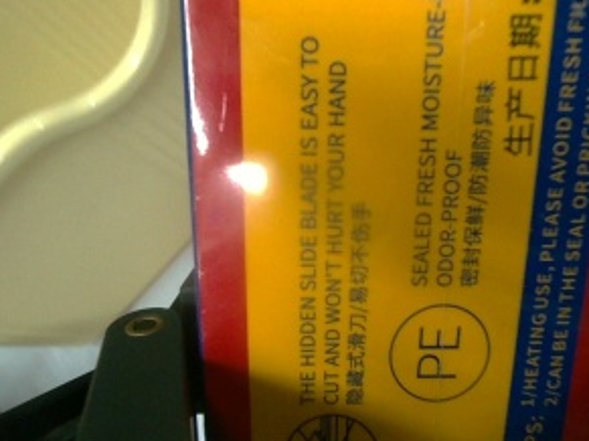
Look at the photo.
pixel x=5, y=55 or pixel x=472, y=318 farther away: pixel x=5, y=55
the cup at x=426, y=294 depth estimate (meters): Not in view.
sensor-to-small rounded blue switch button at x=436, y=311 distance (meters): No small rounded blue switch button visible.
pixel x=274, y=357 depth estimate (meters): 0.07
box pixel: x=417, y=219
